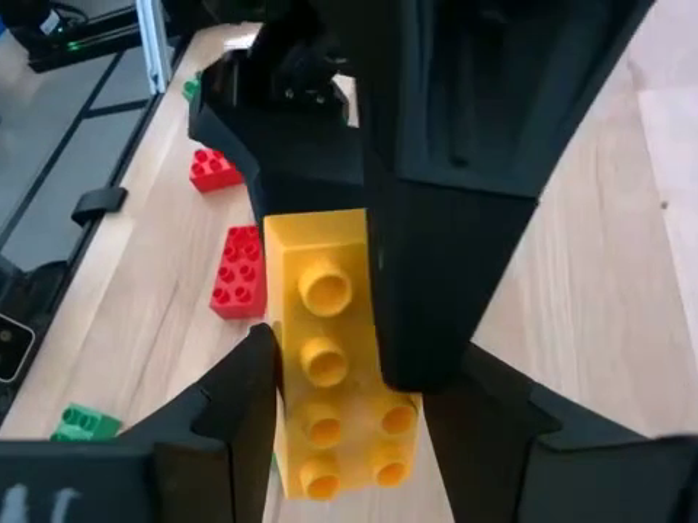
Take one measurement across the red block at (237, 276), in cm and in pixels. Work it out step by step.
Actual span: about 6.3 cm
Edges: (237, 227), (237, 317)
Apparent span = 317 - 227 = 90 px
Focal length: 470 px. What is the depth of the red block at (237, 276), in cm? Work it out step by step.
Depth = focal length * actual span / apparent span = 470 * 6.3 / 90 = 32.9 cm
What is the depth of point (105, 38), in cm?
62.5
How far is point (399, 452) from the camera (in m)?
0.101
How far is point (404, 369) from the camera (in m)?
0.080
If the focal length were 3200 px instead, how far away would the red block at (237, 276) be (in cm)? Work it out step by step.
Depth = focal length * actual span / apparent span = 3200 * 6.3 / 90 = 224.0 cm
